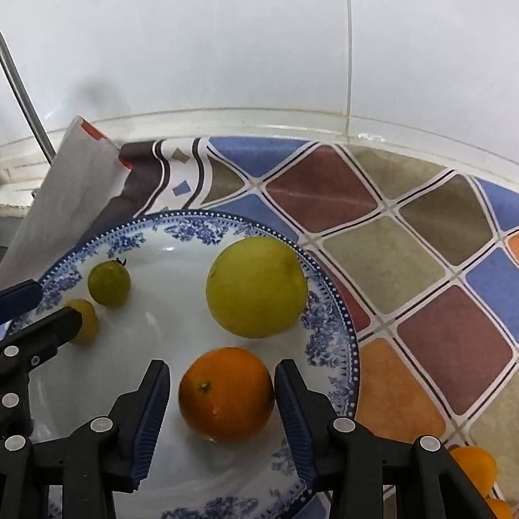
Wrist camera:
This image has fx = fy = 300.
To slide the orange at pixel (227,394) away from the green fruit at pixel (109,279), which way should I push it, left or right, from the camera's view? Format: JSON Answer: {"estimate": "right"}
Filling the blank in 'the green fruit at pixel (109,279) is to the ___ of the orange at pixel (227,394)', which word makes it false, right or left? Format: JSON Answer: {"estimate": "right"}
